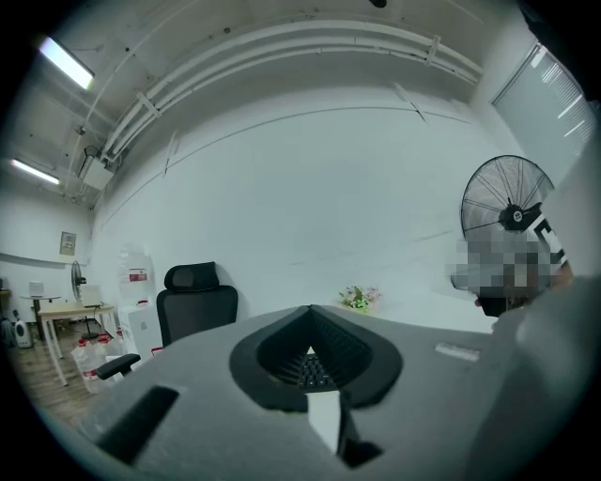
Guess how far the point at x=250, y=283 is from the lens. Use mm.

The camera is 739 millimeters from the point at x=250, y=283.

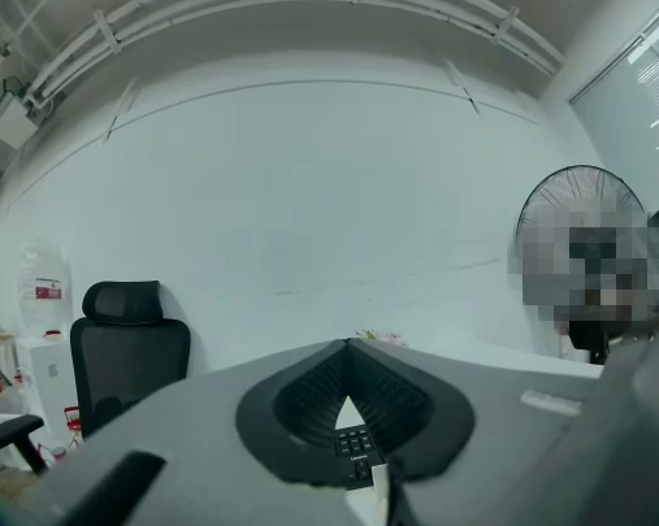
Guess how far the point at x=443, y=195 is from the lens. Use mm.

The camera is 754 millimeters from the point at x=443, y=195.

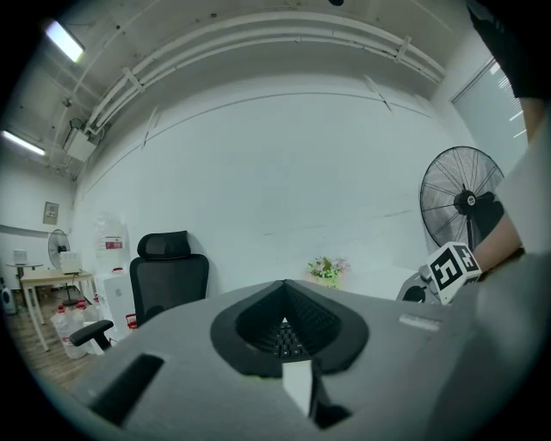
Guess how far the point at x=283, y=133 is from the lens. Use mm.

The camera is 758 millimeters from the point at x=283, y=133.

